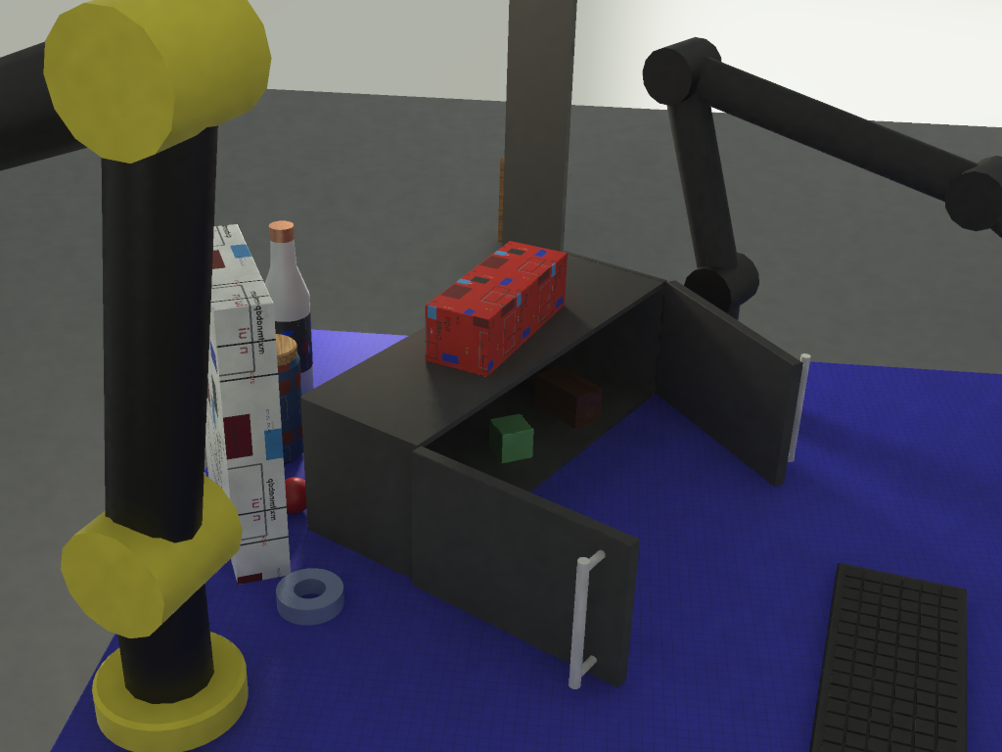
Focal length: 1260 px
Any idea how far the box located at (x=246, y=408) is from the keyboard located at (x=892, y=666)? 0.65 m
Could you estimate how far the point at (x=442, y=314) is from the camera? 1.34 m
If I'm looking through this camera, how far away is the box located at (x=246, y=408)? 1.19 m
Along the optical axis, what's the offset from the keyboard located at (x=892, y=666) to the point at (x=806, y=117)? 0.30 m
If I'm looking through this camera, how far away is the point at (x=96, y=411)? 3.29 m
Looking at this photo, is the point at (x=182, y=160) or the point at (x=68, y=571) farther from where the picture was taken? the point at (x=68, y=571)
